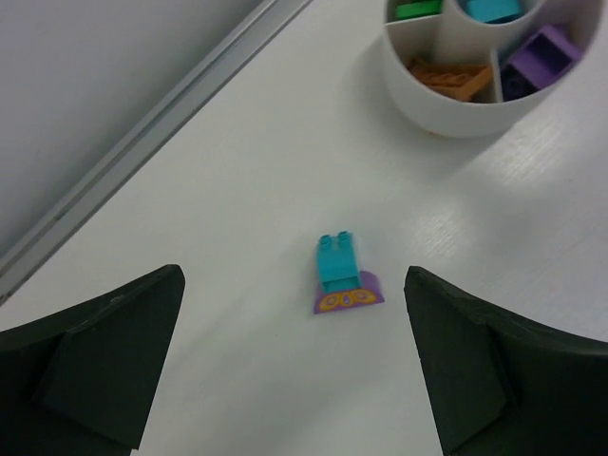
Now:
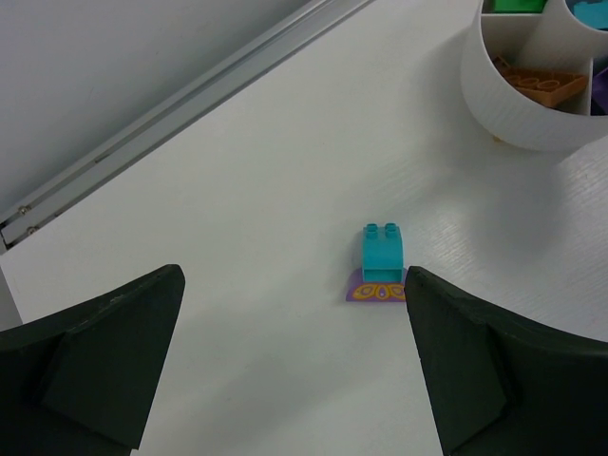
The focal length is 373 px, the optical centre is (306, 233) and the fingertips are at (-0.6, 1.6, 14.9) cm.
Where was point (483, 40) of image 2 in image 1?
[392, 47]
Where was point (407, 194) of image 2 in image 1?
[354, 200]
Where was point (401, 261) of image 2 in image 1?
[356, 268]
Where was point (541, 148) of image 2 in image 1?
[471, 135]
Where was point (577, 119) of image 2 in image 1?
[491, 107]
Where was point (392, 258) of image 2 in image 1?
[347, 266]
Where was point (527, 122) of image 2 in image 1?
[450, 115]
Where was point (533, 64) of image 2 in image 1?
[446, 59]
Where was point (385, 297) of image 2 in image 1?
[350, 304]
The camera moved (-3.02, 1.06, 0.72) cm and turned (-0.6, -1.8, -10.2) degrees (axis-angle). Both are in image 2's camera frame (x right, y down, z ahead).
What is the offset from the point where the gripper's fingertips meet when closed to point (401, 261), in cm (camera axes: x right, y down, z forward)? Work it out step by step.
Same point in image 1: (356, 268)
Lens distortion: small
With the camera's turn undone = (356, 268) rotated by (0.6, 1.8, 10.2) degrees = (361, 274)
Parallax in x = 361 - 401 = -40 px
Pixels from centre = 361 - 306 = 55 px
Depth = (focal length · move right - pixels from centre · move ahead) / parallax = (373 · (-3.02) - 55 · 0.72) / (-40) = (-1126.46 - 39.6) / (-40) = -1166.06 / (-40) = 29.2 cm
Right of the camera = (x - centre x) · depth / focal length = (401 - 306) · 29.2 / 373 = 7.4 cm
Down from the camera = (y - centre y) · depth / focal length = (261 - 233) · 29.2 / 373 = 2.2 cm
Offset = (right, down, depth) - fingertips = (7.4, 2.2, 29.2) - (-0.6, 1.6, 14.9) = (8.0, 0.6, 14.3) cm
Would closing now pinch that exact spot? no
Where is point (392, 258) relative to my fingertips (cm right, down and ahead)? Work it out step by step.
Same point in image 1: (347, 266)
Lens distortion: small
With the camera's turn undone = (347, 266) rotated by (0.6, 1.8, 10.2) degrees = (353, 270)
Parallax in x = 353 - 392 = -39 px
Pixels from centre = 353 - 306 = 47 px
Depth = (focal length · move right - pixels from centre · move ahead) / parallax = (373 · (-3.02) - 47 · 0.72) / (-39) = (-1126.46 - 33.84) / (-39) = -1160.3 / (-39) = 29.8 cm
Right of the camera = (x - centre x) · depth / focal length = (392 - 306) · 29.8 / 373 = 6.9 cm
Down from the camera = (y - centre y) · depth / focal length = (258 - 233) · 29.8 / 373 = 2.0 cm
Offset = (right, down, depth) - fingertips = (6.9, 2.0, 29.8) - (-0.6, 1.6, 14.9) = (7.5, 0.4, 14.9) cm
Would closing now pinch that exact spot? no
